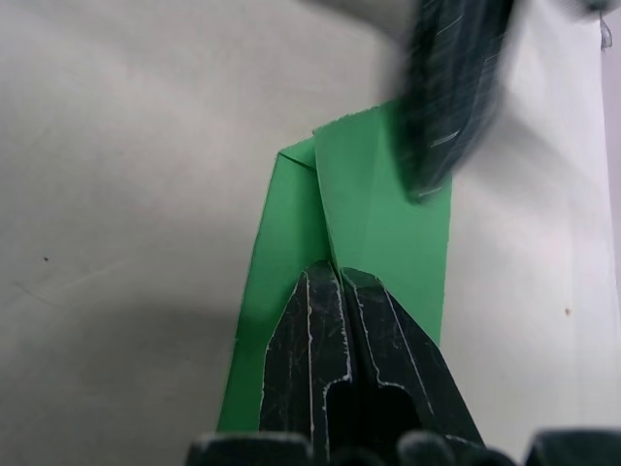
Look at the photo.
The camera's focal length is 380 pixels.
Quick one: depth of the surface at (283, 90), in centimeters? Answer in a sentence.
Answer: The distance between the lens and the surface at (283, 90) is 11.1 centimeters.
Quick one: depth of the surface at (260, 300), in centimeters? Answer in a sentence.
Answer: The distance between the lens and the surface at (260, 300) is 9.7 centimeters.
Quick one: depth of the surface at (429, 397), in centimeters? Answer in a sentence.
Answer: The distance between the lens and the surface at (429, 397) is 5.7 centimeters.
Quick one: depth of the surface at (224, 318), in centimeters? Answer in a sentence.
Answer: The distance between the lens and the surface at (224, 318) is 9.1 centimeters.
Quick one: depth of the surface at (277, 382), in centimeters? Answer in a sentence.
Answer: The distance between the lens and the surface at (277, 382) is 6.0 centimeters.
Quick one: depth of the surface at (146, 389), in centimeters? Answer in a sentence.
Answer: The distance between the lens and the surface at (146, 389) is 7.8 centimeters.
